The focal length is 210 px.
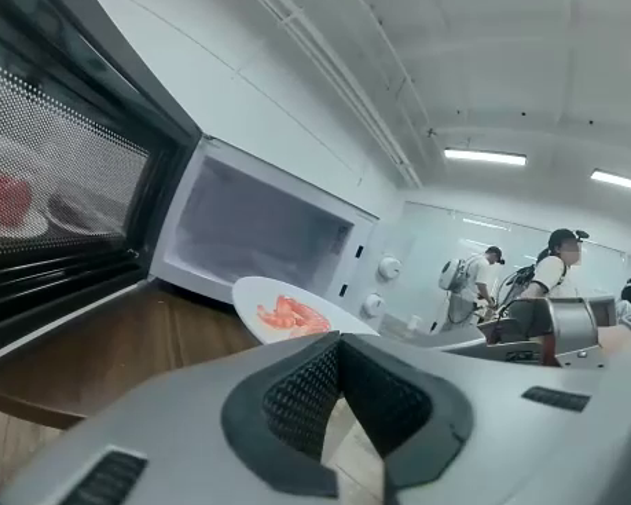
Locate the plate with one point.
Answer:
(255, 295)

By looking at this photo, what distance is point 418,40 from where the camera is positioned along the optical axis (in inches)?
62.79

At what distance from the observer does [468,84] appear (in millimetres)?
1831

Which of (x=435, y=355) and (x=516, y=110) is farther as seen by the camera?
(x=516, y=110)

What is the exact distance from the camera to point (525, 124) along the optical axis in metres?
1.707

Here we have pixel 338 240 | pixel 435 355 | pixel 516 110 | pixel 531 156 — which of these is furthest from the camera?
pixel 531 156

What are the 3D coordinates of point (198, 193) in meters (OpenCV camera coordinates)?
(-0.262, -0.124, 0.427)

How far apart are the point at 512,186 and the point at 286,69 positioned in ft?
13.118

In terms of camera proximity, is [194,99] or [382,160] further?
[382,160]

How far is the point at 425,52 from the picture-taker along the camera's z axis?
1.610 metres

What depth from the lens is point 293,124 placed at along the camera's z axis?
7.273 ft

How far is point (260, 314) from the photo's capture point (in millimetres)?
165

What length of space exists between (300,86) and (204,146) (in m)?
2.580

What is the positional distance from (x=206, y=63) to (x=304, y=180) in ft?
7.295

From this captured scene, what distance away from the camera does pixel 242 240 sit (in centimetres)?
55.1

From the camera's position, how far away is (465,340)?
4.20 inches

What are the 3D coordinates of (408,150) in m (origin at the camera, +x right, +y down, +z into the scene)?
(1.688, -1.857, 3.253)

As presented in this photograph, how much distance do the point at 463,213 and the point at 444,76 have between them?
2.323 metres
